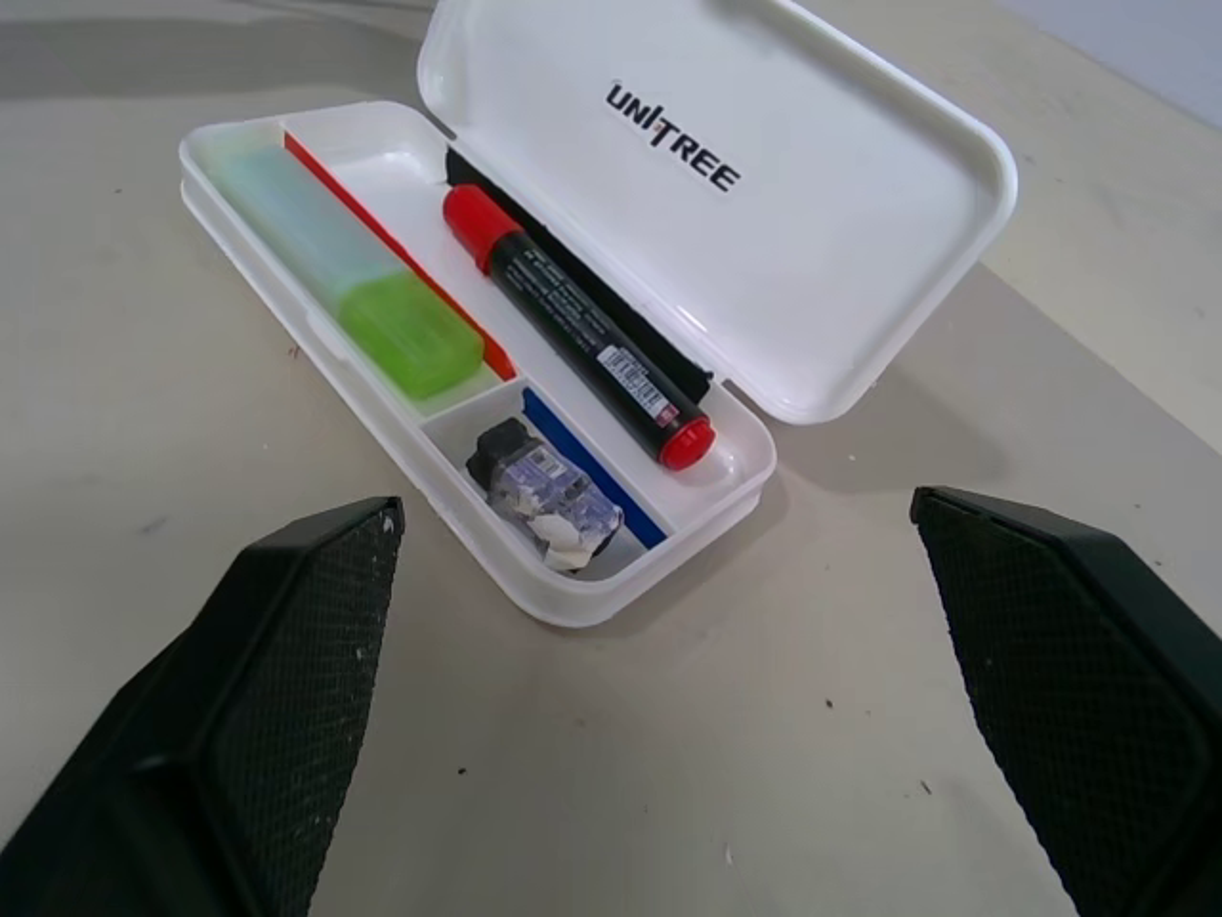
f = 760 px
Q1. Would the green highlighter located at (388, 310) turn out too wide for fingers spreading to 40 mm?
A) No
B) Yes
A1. A) No

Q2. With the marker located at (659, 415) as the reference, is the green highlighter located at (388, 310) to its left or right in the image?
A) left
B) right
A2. A) left

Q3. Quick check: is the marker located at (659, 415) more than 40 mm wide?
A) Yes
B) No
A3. B) No

